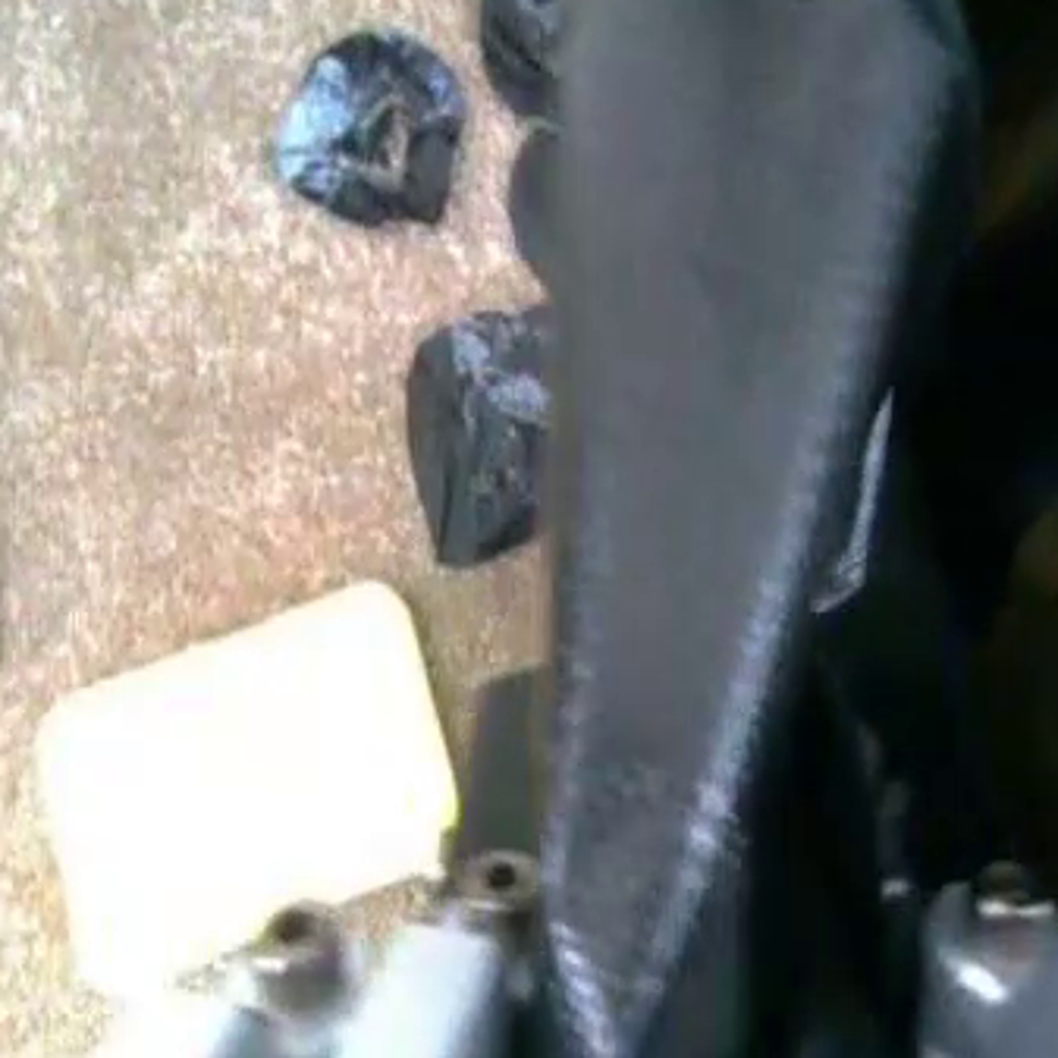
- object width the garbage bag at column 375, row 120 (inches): 2
